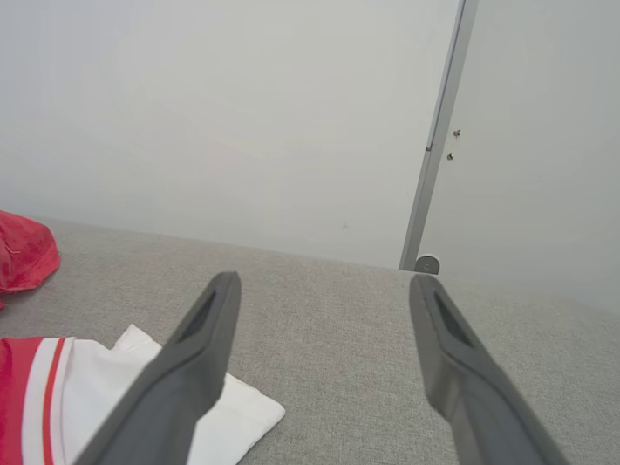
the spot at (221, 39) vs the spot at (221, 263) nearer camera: the spot at (221, 263)
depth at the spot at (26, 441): 0.22m
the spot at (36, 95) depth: 0.63m
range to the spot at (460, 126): 0.64m
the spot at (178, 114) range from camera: 0.63m
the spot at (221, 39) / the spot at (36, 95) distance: 0.30m
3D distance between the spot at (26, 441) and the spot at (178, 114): 0.50m
